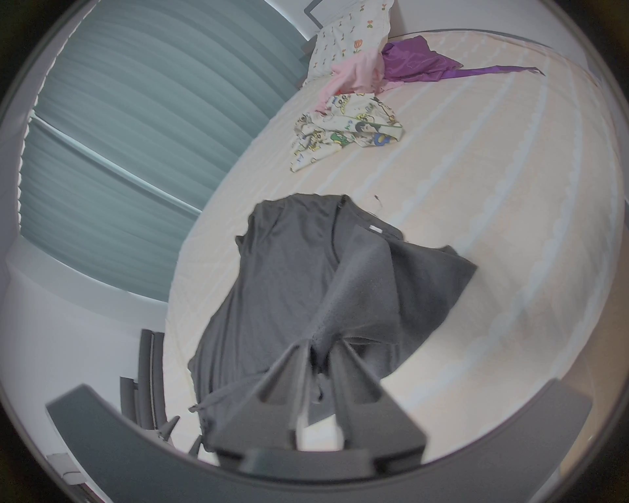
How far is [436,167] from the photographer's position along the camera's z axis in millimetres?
174

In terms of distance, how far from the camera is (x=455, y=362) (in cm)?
10.1

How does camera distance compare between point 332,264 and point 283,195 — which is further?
point 283,195

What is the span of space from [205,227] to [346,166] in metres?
0.84

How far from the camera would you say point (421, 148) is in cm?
19.6

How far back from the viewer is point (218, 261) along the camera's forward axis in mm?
489

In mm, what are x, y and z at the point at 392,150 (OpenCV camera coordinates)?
(122, -158, 227)

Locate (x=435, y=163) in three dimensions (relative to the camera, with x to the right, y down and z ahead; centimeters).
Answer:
(15.8, -11.5, 17.6)

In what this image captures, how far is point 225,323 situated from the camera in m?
0.32

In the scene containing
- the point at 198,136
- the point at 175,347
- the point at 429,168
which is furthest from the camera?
the point at 198,136

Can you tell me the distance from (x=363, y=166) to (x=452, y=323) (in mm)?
246

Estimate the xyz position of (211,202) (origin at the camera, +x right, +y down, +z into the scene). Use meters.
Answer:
(-0.692, -0.331, 1.016)

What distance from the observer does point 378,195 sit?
0.22m

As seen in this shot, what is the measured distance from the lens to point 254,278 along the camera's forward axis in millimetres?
314

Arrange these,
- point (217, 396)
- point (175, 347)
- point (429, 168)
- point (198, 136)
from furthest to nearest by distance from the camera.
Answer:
point (198, 136), point (175, 347), point (217, 396), point (429, 168)

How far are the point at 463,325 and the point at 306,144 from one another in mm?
435

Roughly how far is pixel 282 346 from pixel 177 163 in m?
1.64

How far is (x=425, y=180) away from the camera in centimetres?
17.9

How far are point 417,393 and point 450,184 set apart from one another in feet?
0.72

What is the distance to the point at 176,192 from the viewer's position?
3.984ft

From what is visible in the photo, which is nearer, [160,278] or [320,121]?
[320,121]

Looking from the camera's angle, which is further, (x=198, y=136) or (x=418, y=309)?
(x=198, y=136)

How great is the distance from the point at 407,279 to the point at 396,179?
0.456 ft
